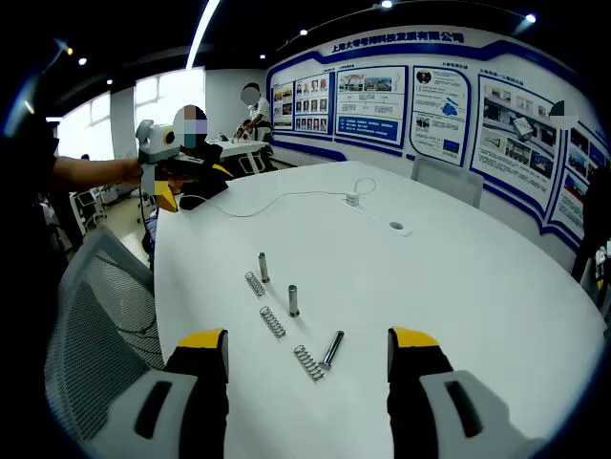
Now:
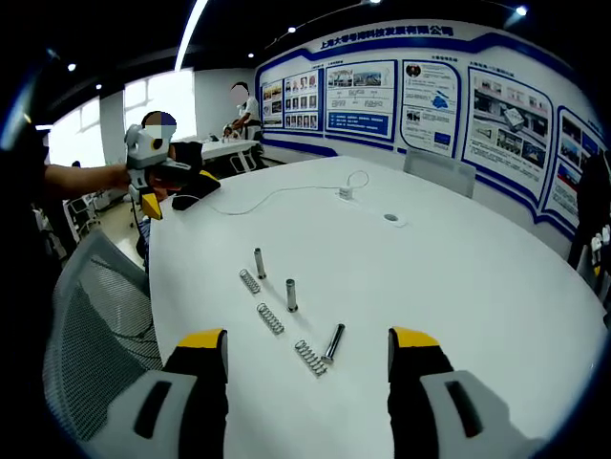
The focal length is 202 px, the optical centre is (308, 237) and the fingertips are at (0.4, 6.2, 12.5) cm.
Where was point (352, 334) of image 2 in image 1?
[351, 340]
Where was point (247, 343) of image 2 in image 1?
[249, 345]
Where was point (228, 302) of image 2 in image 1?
[234, 304]
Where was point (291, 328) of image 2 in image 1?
[292, 332]
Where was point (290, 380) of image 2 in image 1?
[289, 383]
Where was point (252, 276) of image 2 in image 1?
[257, 279]
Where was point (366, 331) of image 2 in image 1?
[365, 337]
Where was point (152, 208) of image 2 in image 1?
[167, 201]
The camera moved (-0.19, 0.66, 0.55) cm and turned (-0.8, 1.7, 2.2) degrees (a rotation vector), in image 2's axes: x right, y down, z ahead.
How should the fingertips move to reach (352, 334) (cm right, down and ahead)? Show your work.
Match in image 1: (351, 340)
Lens distortion: too large to triangulate
Depth by eye ≈ 25.0 cm
Right of the camera ≈ 6.0 cm
Down from the camera ≈ 13.3 cm
From the fingertips = (right, down, depth) - fingertips = (6.0, 13.3, 25.0) - (0.4, 6.2, 12.5) = (5.6, 7.1, 12.5) cm
Between the fingers? no
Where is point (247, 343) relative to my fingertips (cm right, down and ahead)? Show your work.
Match in image 1: (249, 345)
Lens distortion: too large to triangulate
Depth by eye ≈ 23.5 cm
Right of the camera ≈ -8.2 cm
Down from the camera ≈ 14.3 cm
From the fingertips = (right, down, depth) - fingertips = (-8.2, 14.3, 23.5) - (0.4, 6.2, 12.5) = (-8.6, 8.1, 11.0) cm
Between the fingers? no
